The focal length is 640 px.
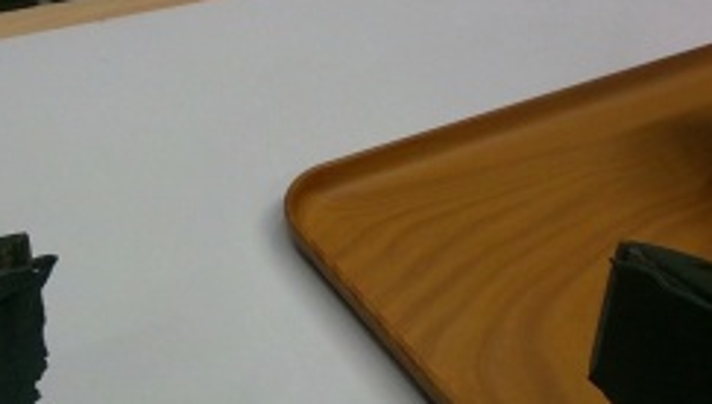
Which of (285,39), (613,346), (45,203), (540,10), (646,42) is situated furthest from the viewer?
(540,10)

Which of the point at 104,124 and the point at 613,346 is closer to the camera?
the point at 613,346

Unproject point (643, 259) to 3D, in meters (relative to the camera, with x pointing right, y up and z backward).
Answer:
(0.039, -0.008, -0.095)

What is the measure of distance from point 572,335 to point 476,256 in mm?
48

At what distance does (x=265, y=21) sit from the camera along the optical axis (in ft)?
1.451

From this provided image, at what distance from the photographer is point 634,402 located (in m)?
0.096

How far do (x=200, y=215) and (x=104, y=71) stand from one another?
15.2 cm

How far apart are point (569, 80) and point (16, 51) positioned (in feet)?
1.121

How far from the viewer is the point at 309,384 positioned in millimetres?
210

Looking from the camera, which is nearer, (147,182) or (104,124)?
(147,182)

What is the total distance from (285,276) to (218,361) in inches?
1.91

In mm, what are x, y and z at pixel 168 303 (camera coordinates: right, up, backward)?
(-71, -38, -232)

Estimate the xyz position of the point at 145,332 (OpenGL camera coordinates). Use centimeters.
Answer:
(-7.6, -4.7, -21.9)

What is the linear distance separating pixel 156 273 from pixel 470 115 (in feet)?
0.648

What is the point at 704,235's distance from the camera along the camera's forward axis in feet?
0.955

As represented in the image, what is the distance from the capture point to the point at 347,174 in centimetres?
29.4

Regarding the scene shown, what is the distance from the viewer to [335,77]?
0.385 meters

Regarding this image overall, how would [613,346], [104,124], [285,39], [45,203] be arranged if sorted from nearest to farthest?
[613,346], [45,203], [104,124], [285,39]

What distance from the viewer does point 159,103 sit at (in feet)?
1.138

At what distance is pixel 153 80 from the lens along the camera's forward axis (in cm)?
36.6

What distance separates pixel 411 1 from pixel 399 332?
325 millimetres

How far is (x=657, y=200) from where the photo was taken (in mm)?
309

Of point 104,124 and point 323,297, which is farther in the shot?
point 104,124
